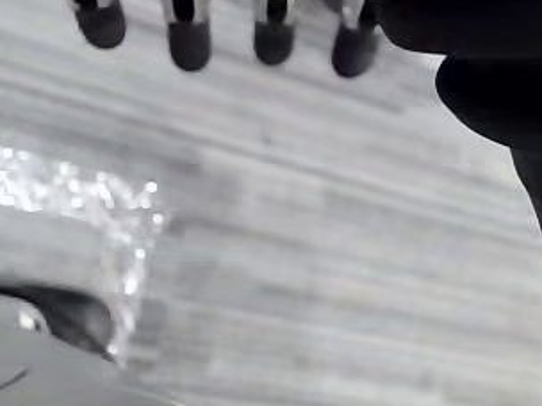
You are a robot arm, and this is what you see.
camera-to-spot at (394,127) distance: 0.70 metres
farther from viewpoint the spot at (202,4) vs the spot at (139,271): The spot at (139,271)
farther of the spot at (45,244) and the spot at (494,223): The spot at (494,223)
